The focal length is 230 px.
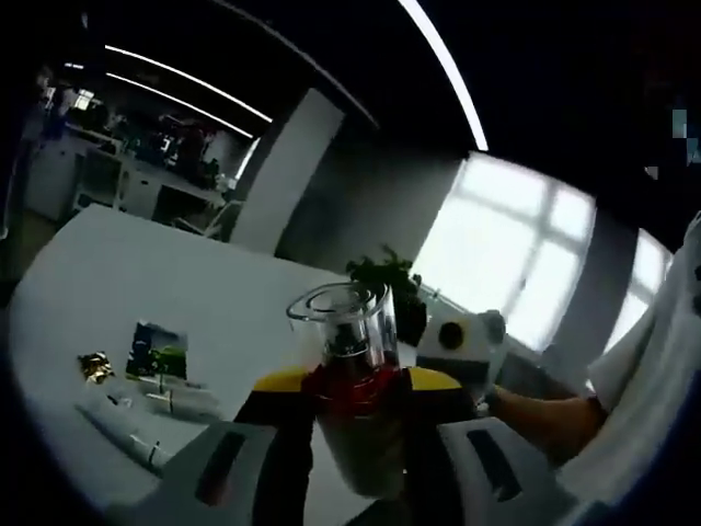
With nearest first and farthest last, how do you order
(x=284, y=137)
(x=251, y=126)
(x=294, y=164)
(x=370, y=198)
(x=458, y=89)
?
(x=458, y=89), (x=284, y=137), (x=294, y=164), (x=370, y=198), (x=251, y=126)

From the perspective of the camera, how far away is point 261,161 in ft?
8.273

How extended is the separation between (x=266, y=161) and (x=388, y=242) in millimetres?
1822

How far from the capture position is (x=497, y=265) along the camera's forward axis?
6.877ft

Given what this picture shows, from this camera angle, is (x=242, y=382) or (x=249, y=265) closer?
(x=242, y=382)

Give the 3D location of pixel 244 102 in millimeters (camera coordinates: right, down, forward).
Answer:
(-2309, -3341, 3580)

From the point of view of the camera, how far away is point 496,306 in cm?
203.3

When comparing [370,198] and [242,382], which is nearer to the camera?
[242,382]

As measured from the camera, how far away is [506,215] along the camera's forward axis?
6.895 feet

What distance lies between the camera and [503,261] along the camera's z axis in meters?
2.064

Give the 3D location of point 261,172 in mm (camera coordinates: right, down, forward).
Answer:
(-1145, -1094, 2510)

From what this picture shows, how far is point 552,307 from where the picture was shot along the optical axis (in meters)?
1.646

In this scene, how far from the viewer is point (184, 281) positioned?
552 mm

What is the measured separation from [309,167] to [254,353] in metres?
2.888

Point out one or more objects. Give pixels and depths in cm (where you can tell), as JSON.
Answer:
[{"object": "red collar", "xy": [354, 382], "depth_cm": 8.9}, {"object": "clear cap", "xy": [340, 318]}, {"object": "tube", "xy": [122, 427]}]

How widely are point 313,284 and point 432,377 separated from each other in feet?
3.782

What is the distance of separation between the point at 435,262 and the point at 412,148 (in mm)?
1651

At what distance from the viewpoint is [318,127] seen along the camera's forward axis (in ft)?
8.858
